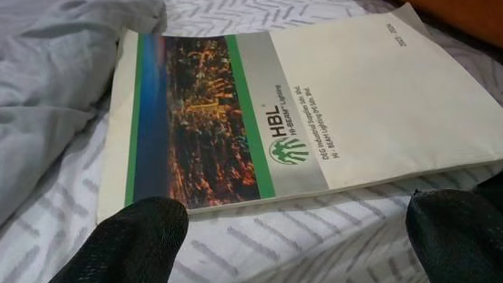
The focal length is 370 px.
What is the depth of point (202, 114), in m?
0.272
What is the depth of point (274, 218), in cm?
22.0
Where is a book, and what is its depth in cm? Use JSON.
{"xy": [332, 106], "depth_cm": 27.7}
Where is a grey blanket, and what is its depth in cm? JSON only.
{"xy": [52, 16], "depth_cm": 26.1}
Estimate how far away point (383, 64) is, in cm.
30.6
